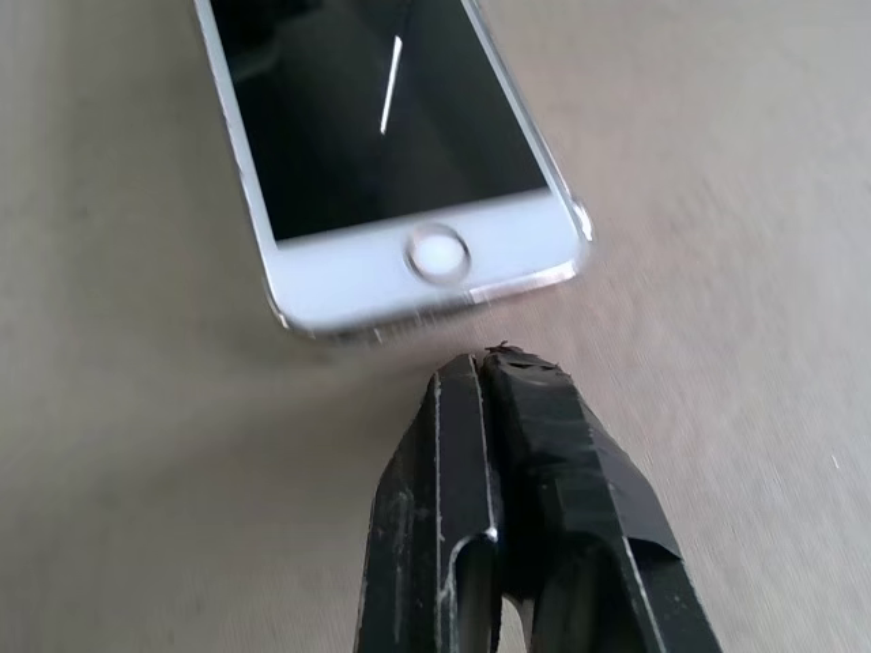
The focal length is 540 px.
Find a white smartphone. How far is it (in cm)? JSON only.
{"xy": [406, 193], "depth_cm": 9.9}
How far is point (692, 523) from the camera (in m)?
0.10
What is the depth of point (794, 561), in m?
0.10
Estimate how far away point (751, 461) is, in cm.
10.3
